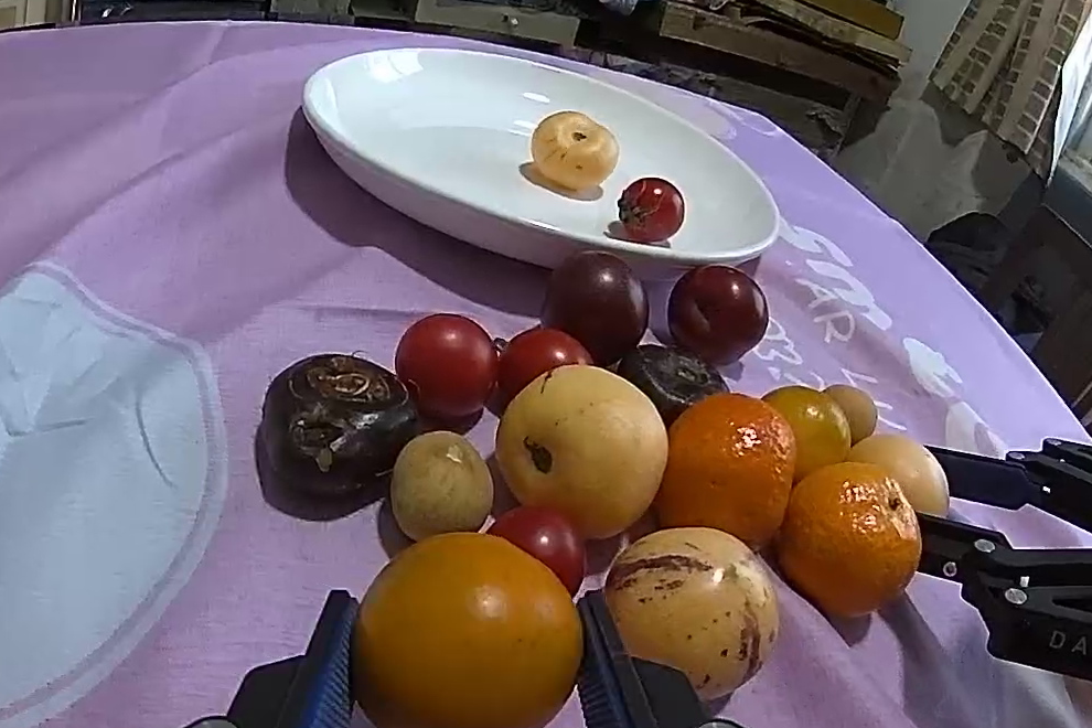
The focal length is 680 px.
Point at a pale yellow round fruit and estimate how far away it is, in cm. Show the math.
Position in the image: (578, 445)
Endpoints: (509, 405), (658, 487)
Apparent span = √((658 − 509)² + (487 − 405)²) = 170 px
Physical span ≈ 4.4 cm
Depth = focal length × physical span / apparent span = 680 × 4.4 / 170 = 17.6 cm
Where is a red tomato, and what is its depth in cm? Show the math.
Position in the image: (443, 350)
Endpoints: (421, 319), (477, 411)
Apparent span = √((477 − 421)² + (411 − 319)²) = 108 px
Physical span ≈ 3.2 cm
Depth = focal length × physical span / apparent span = 680 × 3.2 / 108 = 20.1 cm
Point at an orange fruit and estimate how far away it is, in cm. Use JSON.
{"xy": [731, 449], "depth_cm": 17.1}
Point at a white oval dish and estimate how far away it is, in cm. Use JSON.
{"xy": [431, 130], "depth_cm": 36.0}
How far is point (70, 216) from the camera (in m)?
0.250
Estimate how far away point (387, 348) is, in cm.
22.5
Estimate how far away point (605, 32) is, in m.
1.276
